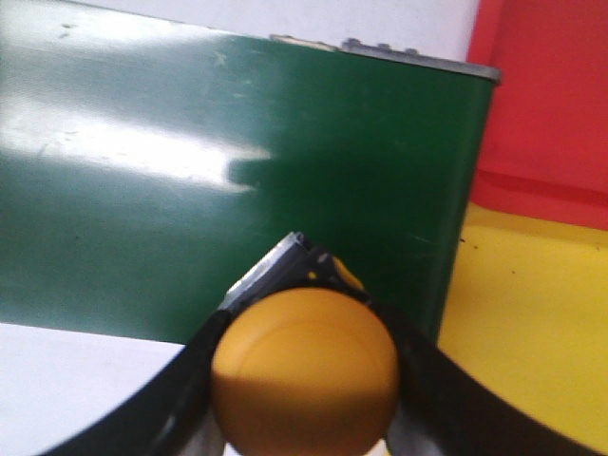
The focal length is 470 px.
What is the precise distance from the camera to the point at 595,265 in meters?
0.30

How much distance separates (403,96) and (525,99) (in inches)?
4.59

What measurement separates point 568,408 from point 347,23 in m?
0.29

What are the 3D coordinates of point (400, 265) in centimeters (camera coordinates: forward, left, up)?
(22.8, -4.8, -2.4)

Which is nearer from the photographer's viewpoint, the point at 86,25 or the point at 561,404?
the point at 86,25

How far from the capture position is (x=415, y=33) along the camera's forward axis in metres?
0.29

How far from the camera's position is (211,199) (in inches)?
8.59

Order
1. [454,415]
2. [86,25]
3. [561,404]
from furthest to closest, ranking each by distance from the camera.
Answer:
[561,404] → [86,25] → [454,415]

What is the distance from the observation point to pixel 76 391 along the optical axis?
294 mm

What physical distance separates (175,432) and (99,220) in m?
0.17

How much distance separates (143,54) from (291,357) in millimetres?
172

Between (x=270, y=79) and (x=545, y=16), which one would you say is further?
(x=545, y=16)

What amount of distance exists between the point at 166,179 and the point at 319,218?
0.241ft

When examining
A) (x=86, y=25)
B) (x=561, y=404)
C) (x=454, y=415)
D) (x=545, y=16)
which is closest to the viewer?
(x=454, y=415)

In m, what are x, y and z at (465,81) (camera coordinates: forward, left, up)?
(0.221, -0.077, 0.064)

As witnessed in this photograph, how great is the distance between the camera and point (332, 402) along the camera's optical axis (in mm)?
85

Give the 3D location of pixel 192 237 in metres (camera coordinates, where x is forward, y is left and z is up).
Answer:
(0.219, 0.051, -0.009)

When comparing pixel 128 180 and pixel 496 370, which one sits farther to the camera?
pixel 496 370

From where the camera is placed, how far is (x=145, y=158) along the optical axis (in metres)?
0.21

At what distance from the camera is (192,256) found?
22.0 cm

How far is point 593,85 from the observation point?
293 millimetres

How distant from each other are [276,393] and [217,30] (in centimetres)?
17.5

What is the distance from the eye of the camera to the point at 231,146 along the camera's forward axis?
21.7 centimetres
